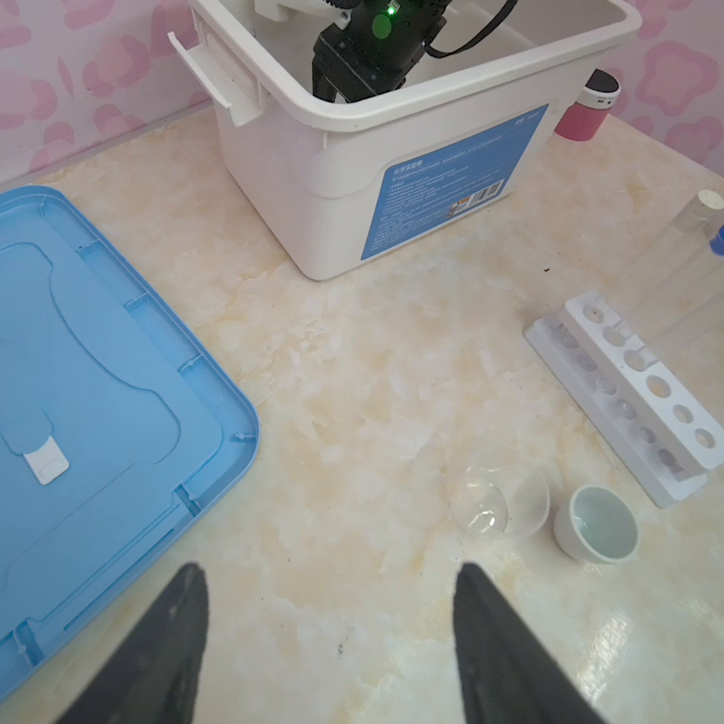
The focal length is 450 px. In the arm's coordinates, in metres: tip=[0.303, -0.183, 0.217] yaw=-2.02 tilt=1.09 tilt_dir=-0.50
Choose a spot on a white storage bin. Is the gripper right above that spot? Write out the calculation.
White storage bin: pixel (350, 173)
Where the gripper would land: (290, 648)
Gap right in the image: about 0.027 m
Gap up in the image: about 0.238 m
Image right, in the arm's axes = (cos(yaw), sin(yaw)) = (cos(-2.02), sin(-2.02)) = (-0.434, -0.901)
Image up, in the arm's axes = (-sin(yaw), cos(yaw)) = (0.901, -0.434)
Move = gap right * image right + gap up * image up = 0.027 * (-0.434, -0.901) + 0.238 * (0.901, -0.434) = (0.203, -0.128) m
Target = tip + move = (0.303, -0.183) + (0.203, -0.128) = (0.506, -0.311) m
Distance to move = sqrt(0.203^2 + (-0.128)^2) = 0.240 m
Lined up (within 0.02 m)? 0.240 >= 0.02, so no
